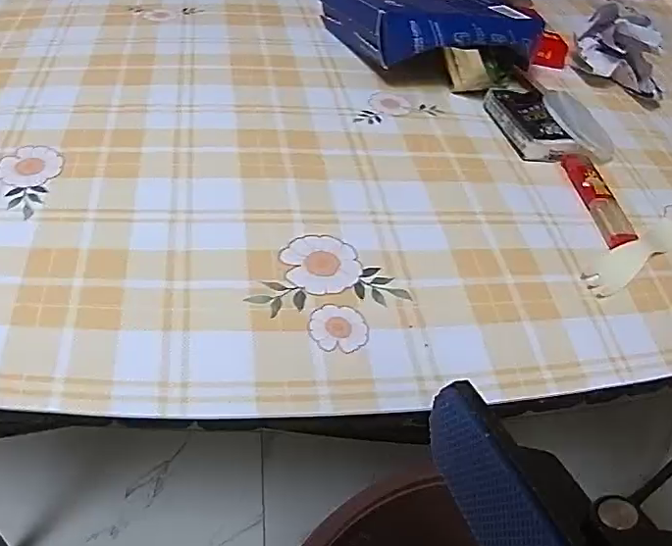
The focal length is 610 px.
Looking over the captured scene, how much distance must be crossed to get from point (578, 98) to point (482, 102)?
0.353 feet

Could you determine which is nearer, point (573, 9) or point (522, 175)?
point (522, 175)

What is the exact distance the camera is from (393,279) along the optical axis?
291 mm

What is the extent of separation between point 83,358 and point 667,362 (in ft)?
0.931

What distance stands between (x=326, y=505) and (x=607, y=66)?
1.873 feet

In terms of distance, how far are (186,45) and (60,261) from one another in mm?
238

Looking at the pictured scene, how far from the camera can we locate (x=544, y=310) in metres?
0.294

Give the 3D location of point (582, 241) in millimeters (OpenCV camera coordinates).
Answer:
(147, -15, 336)

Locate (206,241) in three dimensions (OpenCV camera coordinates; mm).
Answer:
(-62, -15, 287)

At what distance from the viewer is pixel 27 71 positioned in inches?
14.78

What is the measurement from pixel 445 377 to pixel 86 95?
286mm

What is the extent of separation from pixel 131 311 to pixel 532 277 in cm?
20.1

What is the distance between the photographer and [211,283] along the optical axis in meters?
0.270

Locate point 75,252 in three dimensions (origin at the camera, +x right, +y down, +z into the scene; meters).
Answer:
(-0.123, -0.009, 0.267)

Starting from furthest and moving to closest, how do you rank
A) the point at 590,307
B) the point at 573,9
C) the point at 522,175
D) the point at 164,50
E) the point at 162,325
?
the point at 573,9, the point at 164,50, the point at 522,175, the point at 590,307, the point at 162,325

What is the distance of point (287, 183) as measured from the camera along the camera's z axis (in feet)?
1.076

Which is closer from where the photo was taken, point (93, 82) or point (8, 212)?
point (8, 212)

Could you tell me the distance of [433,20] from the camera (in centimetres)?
39.0

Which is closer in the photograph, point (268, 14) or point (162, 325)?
point (162, 325)

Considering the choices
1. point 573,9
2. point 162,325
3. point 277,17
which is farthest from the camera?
point 573,9

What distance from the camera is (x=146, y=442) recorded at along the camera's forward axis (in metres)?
0.721

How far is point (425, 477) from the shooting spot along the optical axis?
396 millimetres

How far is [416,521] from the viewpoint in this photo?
42.0cm
